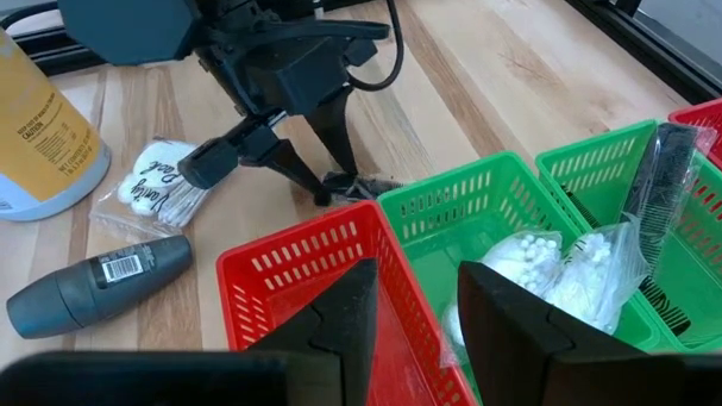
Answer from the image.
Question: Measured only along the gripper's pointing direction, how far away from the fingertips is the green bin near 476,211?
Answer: Roughly 0.197 m.

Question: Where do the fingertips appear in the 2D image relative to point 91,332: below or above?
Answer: Above.

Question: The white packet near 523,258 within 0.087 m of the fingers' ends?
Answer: No.

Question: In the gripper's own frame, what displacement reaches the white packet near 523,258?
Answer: 0.066 m right, 0.043 m down and 0.088 m forward.

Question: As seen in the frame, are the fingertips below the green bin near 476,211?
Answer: Yes.

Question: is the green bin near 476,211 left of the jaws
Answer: No.

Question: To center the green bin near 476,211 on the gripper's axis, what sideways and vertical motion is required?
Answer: 0.066 m right and 0.058 m down.

